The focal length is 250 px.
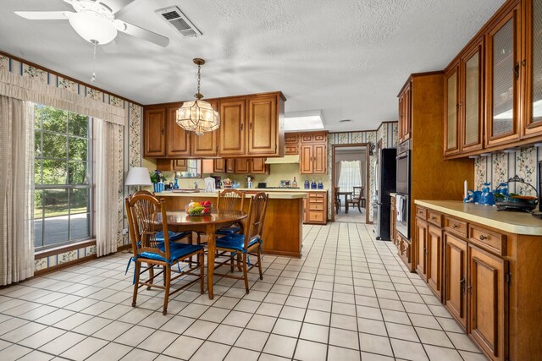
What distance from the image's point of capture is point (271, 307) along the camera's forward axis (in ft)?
7.24

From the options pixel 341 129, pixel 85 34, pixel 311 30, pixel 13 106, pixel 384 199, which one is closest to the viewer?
pixel 85 34

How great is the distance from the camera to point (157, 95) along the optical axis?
3936 mm

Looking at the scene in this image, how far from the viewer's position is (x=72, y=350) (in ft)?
5.39

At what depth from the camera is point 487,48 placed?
2107 mm

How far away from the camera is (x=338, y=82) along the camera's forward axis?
3396 mm

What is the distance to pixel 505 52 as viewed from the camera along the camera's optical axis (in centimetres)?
189

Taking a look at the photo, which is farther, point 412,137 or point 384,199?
point 384,199

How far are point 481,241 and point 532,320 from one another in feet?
1.47

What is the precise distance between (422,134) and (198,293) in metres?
3.08

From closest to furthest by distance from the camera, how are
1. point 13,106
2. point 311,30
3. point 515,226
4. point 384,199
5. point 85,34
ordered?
point 515,226
point 85,34
point 311,30
point 13,106
point 384,199

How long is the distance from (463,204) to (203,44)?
296 cm

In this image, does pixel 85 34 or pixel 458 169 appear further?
pixel 458 169

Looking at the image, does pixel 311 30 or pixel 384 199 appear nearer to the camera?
pixel 311 30

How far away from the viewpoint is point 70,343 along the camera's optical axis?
171 centimetres

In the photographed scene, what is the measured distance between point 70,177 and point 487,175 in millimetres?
5084

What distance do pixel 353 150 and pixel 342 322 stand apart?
9.29 meters

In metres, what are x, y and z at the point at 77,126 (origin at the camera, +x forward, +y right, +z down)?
(3.56, -2.77, -0.78)

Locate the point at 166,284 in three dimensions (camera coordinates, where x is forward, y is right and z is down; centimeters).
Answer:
(211, -89, 88)

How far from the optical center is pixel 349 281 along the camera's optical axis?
9.16 feet

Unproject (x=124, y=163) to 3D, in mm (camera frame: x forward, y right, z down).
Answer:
(4121, -2422, -281)

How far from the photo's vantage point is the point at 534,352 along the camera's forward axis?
4.20ft

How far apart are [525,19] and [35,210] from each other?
15.9 ft
